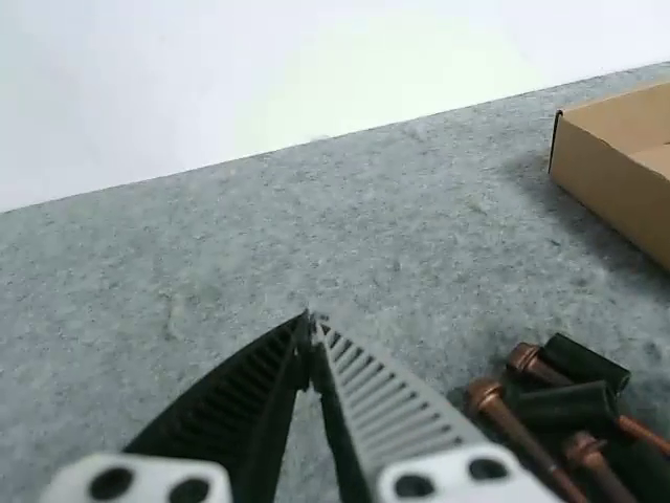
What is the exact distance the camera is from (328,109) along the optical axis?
452 millimetres

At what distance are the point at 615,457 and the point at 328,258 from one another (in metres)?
0.20

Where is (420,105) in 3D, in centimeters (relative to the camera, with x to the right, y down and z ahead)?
(8.4, -14.3, 46.3)

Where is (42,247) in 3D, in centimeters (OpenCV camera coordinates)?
(-24.5, -0.3, 39.8)

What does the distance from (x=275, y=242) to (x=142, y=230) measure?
0.12 meters

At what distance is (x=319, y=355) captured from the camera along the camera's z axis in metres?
0.12

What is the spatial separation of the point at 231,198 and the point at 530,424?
295mm

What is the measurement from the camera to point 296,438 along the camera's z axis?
0.736ft

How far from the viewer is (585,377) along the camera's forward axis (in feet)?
0.69

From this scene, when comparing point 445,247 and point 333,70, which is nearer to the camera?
point 445,247

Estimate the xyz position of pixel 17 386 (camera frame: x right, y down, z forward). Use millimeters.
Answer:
(-189, 80, 281)

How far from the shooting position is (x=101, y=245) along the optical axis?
385 mm

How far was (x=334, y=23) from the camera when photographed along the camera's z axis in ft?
1.33

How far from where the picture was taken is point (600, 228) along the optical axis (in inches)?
11.81

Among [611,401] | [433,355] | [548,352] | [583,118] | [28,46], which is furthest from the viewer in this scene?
[28,46]

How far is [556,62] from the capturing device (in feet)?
1.50

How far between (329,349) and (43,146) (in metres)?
0.43

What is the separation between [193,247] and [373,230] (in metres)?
0.14

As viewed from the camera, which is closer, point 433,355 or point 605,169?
point 433,355

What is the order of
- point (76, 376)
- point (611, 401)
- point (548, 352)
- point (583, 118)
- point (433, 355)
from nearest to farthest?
1. point (611, 401)
2. point (548, 352)
3. point (433, 355)
4. point (76, 376)
5. point (583, 118)

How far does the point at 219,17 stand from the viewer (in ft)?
1.28

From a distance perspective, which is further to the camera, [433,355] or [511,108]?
[511,108]

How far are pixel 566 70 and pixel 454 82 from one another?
113 millimetres
